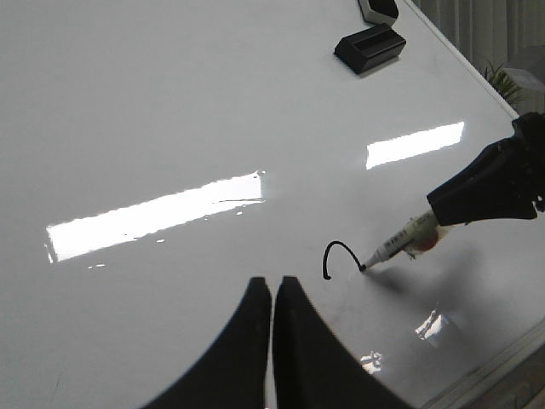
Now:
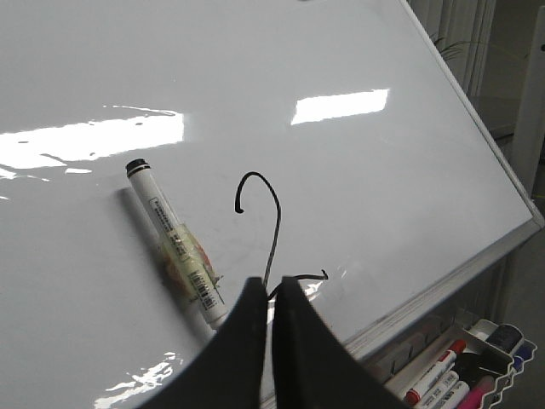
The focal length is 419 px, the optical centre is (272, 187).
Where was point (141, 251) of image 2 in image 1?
hidden
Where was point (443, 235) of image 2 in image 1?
[530, 282]
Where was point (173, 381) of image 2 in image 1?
on the gripper
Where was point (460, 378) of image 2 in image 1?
out of view
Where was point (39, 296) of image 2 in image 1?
[182, 363]
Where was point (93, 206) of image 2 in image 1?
[212, 286]
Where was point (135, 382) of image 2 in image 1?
out of view
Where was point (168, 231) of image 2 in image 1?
hidden
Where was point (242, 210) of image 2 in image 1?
[329, 277]
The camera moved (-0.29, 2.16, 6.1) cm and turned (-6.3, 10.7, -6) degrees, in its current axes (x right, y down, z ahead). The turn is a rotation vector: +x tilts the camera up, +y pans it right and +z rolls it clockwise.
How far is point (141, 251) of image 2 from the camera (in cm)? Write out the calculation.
Same point in image 1: hidden, so can't triangulate
Estimated depth: about 26.8 cm
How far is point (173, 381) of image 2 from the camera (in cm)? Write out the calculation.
Same point in image 1: it moves with the camera, so can't triangulate
Estimated depth: about 6.7 cm
